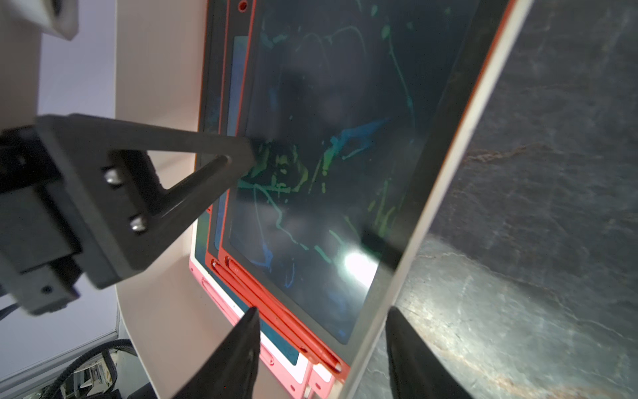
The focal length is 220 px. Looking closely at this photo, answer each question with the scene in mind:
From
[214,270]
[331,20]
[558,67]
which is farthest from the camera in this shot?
[214,270]

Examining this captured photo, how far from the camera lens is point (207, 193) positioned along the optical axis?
0.12 m

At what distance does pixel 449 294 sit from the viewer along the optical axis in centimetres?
12.4

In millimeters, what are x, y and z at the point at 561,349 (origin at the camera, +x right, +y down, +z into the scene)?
(108, 65, 100)

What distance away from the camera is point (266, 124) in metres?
0.15

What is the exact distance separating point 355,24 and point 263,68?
0.07 meters

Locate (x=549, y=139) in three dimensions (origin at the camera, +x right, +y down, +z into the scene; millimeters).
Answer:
(99, -22, 96)

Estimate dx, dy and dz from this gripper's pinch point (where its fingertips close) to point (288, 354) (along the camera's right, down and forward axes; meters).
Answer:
(-0.026, 0.067, 0.080)

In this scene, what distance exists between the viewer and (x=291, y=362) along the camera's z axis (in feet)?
0.58

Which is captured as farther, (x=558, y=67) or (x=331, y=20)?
(x=331, y=20)

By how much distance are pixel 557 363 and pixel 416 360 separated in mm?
87

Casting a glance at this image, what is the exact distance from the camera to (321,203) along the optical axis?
0.14 meters

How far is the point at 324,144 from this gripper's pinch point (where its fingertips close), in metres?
0.08

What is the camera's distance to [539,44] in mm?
95

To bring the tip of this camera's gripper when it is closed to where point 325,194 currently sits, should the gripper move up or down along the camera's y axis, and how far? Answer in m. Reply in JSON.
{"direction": "up", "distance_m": 0.051}

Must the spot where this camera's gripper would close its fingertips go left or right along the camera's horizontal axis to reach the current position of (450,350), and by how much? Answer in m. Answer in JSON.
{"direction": "right", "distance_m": 0.073}

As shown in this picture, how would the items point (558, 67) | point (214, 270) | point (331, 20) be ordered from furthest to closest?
point (214, 270), point (331, 20), point (558, 67)

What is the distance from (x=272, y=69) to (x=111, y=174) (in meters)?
0.10

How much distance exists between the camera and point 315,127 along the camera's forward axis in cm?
12.9

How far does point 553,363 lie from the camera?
102 mm

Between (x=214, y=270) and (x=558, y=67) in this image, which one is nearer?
(x=558, y=67)

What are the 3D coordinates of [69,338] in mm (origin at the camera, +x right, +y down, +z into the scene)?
(-547, 293, 487)

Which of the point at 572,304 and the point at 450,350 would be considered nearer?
the point at 572,304

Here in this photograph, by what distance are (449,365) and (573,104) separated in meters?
0.13

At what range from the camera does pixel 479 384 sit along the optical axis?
11.9cm

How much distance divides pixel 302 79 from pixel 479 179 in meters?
0.11

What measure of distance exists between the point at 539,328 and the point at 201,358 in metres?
0.24
